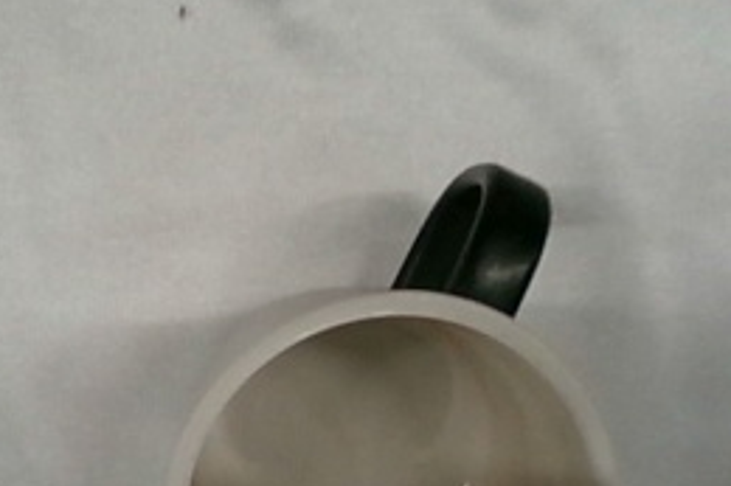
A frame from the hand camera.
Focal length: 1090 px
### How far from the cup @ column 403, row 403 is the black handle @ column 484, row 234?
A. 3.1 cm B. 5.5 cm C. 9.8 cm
B.

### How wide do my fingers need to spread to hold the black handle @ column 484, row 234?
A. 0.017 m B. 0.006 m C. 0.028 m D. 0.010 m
C.

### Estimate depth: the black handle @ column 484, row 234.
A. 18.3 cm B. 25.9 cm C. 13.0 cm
B.

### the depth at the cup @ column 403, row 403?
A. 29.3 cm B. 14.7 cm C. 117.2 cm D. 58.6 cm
A.

